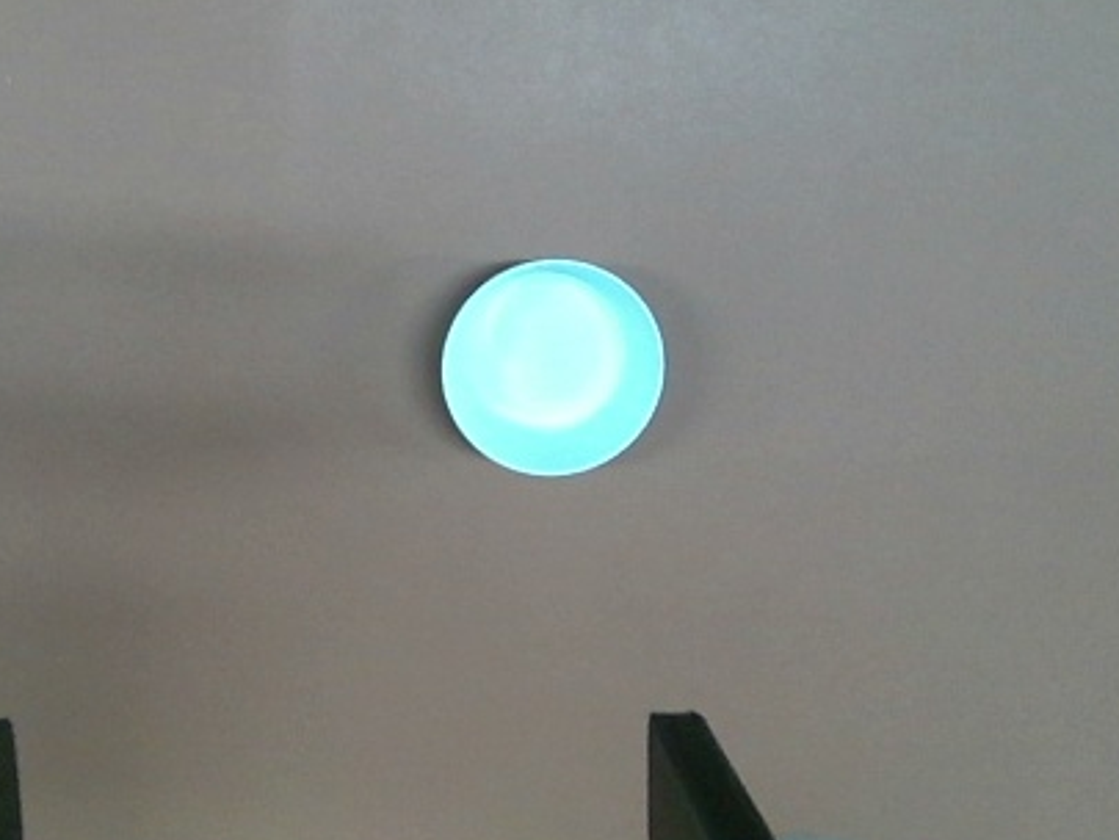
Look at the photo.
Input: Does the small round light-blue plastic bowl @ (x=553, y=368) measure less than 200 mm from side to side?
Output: Yes.
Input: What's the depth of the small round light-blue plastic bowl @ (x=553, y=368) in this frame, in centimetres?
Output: 60.9
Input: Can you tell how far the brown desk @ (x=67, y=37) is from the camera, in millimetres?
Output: 577
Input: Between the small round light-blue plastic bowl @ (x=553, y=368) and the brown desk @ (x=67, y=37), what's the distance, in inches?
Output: 12.8
